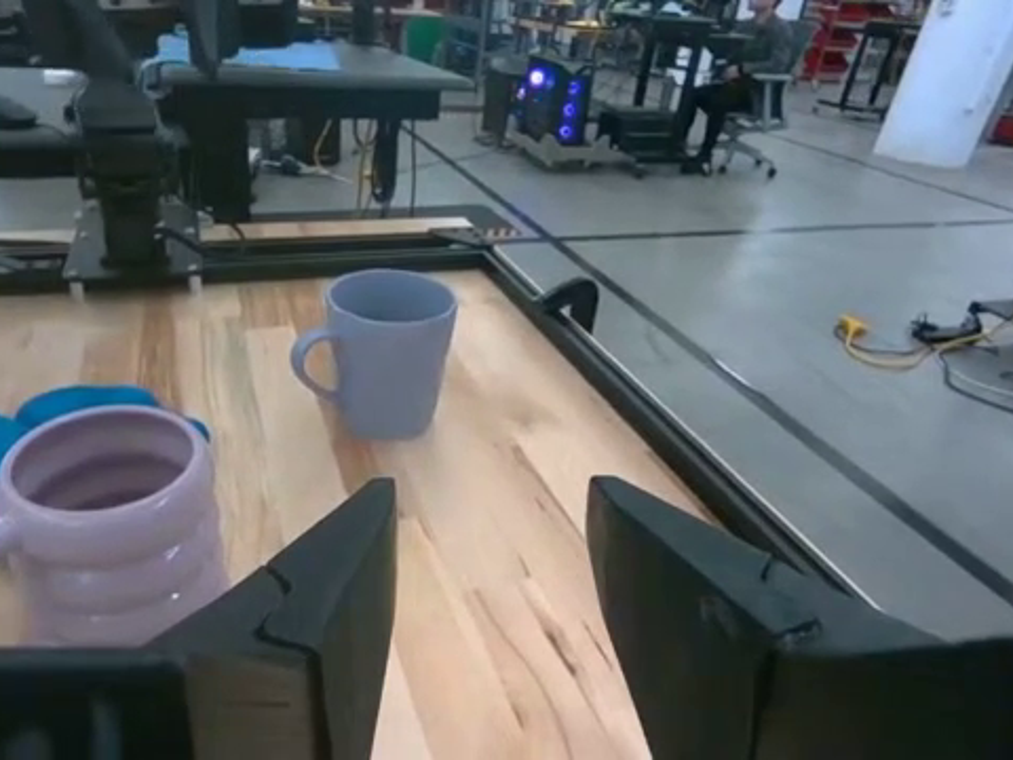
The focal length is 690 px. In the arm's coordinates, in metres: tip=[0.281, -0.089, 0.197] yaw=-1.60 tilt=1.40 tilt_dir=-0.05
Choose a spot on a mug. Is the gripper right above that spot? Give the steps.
Mug: pixel (389, 305)
Going straight down, the gripper lands: below the image
Offset right in the image ≈ -0.024 m
Offset up in the image ≈ 0.378 m
Image right, in the arm's axes = (cos(yaw), sin(yaw)) = (cos(-1.60), sin(-1.60)) = (-0.029, -1.000)
Image up, in the arm's axes = (-sin(yaw), cos(yaw)) = (1.000, -0.029)
Move = offset right × image right + offset up × image up = -0.024 × (-0.029, -1.000) + 0.378 × (1.000, -0.029) = (0.379, 0.013) m
Goal = tip + move = (0.281, -0.089) + (0.379, 0.013) = (0.660, -0.076) m
Distance to move = √(0.379² + 0.013²) = 0.379 m
Lined up (within 0.02 m)? 0.379 ≥ 0.02, so no
